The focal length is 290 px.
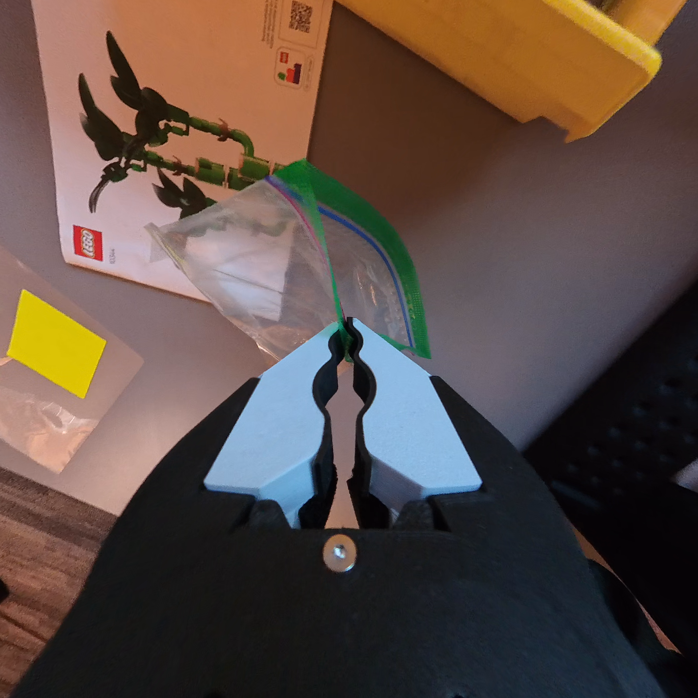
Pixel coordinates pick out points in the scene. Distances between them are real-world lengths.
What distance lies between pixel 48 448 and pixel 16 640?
11.558 feet

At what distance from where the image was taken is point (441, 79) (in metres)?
0.169

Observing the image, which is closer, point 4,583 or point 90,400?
point 90,400

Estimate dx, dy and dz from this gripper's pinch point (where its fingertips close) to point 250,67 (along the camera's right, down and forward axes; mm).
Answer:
(-59, -155, 23)

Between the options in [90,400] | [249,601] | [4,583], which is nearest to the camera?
[249,601]

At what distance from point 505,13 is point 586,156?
12.1cm

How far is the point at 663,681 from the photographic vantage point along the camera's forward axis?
7.26 inches

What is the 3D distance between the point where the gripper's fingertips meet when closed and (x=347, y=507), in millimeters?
243

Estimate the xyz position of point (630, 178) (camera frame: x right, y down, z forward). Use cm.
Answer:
(17.1, -10.3, 17.8)

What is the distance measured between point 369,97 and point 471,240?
0.108 meters

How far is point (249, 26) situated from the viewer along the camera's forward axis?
6.63 inches

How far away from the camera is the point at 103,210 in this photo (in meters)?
0.216

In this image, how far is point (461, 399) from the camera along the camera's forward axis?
0.286 ft

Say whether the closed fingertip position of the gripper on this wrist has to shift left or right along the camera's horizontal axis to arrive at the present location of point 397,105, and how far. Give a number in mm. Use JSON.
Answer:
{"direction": "right", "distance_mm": 29}

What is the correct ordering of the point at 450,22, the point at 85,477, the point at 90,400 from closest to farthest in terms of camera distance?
the point at 450,22, the point at 90,400, the point at 85,477

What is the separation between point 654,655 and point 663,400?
0.168m

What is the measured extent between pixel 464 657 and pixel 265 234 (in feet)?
0.424

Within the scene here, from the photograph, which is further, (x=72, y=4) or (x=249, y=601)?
(x=72, y=4)

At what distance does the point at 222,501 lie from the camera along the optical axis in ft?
0.203

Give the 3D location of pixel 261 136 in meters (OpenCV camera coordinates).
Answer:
(-0.056, -0.137, 0.189)

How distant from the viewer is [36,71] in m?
0.188

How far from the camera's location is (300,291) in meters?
0.134

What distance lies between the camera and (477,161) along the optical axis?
0.183 metres

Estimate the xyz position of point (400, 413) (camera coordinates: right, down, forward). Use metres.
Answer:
(0.014, 0.018, 0.082)

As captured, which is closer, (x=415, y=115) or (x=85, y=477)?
(x=415, y=115)

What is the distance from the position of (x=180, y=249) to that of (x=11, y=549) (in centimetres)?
269.8

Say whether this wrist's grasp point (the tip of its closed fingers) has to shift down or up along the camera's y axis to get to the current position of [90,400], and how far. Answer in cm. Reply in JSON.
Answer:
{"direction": "down", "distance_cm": 6.5}
